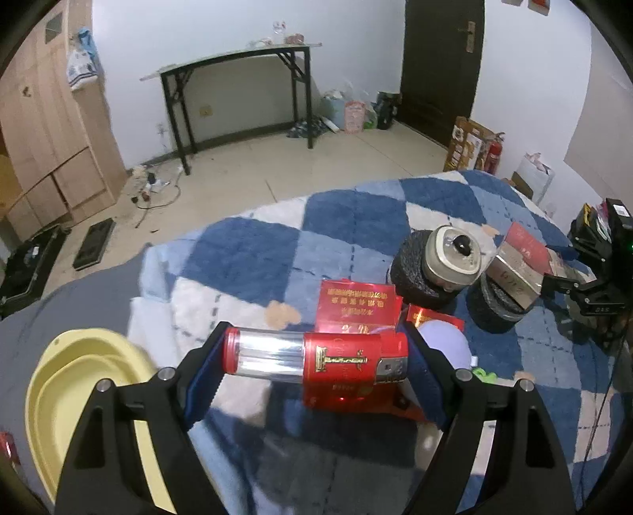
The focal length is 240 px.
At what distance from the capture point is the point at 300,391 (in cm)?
17.5

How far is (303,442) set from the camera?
5.85 inches

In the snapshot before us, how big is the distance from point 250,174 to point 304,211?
1.16m

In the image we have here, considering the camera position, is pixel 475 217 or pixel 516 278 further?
pixel 475 217

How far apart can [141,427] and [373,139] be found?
196.2cm

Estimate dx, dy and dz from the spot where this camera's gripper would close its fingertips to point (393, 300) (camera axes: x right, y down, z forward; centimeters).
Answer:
(5.6, -0.6, 3.4)

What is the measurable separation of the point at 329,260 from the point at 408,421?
0.17 meters

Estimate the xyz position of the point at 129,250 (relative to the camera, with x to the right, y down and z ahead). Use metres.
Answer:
(-0.872, -0.049, 0.907)

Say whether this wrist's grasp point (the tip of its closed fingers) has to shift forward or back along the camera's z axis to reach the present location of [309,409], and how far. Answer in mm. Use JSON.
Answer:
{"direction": "forward", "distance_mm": 36}

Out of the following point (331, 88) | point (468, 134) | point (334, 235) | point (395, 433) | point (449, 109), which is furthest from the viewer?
point (331, 88)

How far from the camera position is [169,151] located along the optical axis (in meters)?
1.50

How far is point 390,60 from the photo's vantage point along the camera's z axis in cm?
153.1

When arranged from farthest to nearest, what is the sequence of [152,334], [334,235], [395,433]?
1. [334,235]
2. [152,334]
3. [395,433]

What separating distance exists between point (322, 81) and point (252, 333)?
2.07 meters

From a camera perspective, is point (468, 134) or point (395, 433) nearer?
point (395, 433)

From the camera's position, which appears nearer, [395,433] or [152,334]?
[395,433]

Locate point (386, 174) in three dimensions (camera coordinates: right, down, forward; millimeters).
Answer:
(423, -506, 1322)

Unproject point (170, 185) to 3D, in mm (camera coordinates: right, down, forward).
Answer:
(-888, -464, 1264)

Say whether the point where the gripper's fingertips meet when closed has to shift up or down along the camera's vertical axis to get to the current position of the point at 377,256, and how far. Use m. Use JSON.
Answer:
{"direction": "up", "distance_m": 0.039}

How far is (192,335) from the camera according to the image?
0.20 m

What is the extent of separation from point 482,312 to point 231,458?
0.830 ft

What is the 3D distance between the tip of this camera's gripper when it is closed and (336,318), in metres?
0.03

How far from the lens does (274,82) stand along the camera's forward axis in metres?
1.44

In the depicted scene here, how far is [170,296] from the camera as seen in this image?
0.716ft

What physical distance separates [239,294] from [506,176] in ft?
5.74

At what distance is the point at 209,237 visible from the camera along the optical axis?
0.886 ft

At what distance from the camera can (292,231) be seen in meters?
0.27
